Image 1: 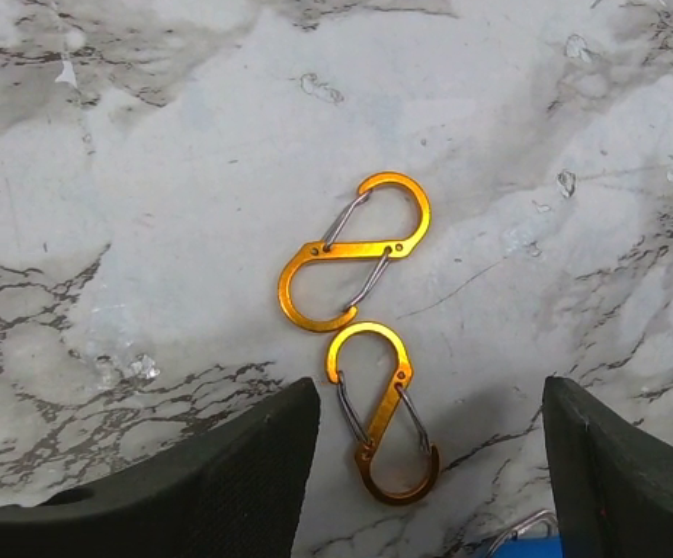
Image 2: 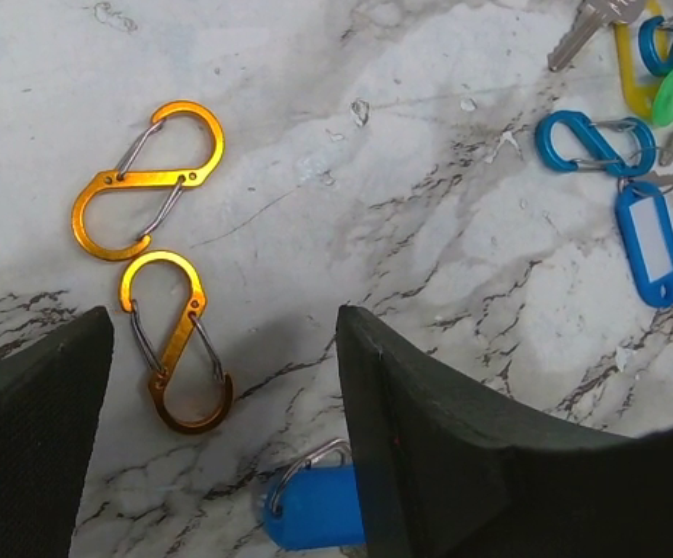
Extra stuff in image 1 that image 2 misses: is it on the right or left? left
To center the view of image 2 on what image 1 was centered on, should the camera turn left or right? left
